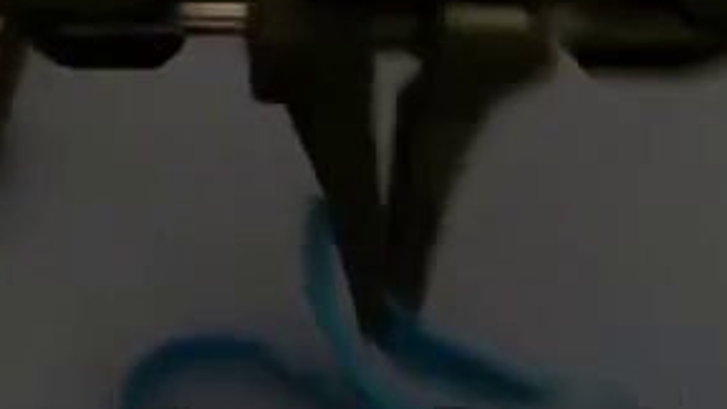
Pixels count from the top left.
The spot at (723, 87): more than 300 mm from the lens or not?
yep
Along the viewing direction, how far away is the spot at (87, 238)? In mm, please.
about 311 mm
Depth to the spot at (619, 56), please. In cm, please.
about 22.9 cm
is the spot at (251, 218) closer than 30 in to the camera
yep
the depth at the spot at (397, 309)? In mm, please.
about 214 mm
